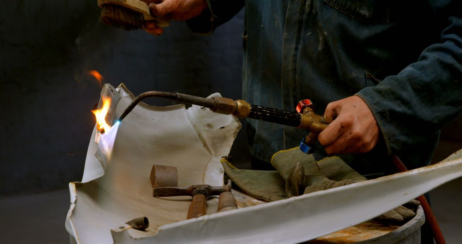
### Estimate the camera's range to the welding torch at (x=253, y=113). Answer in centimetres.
122 cm

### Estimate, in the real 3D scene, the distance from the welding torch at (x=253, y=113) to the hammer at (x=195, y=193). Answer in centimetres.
19 cm

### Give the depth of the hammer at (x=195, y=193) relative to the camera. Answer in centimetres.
121 cm

